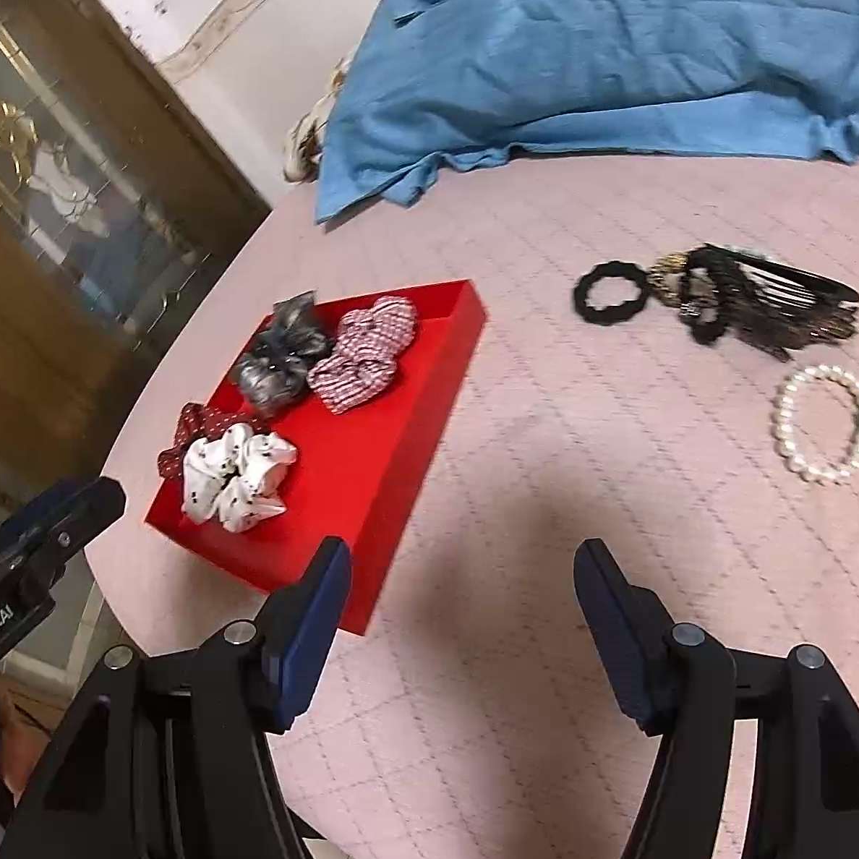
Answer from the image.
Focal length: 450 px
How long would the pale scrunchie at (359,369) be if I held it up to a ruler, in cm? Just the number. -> 9.7
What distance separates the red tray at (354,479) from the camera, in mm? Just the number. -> 276
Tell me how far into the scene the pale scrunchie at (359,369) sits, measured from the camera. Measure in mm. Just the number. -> 299
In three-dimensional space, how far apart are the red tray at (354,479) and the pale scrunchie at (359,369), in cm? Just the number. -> 7.7
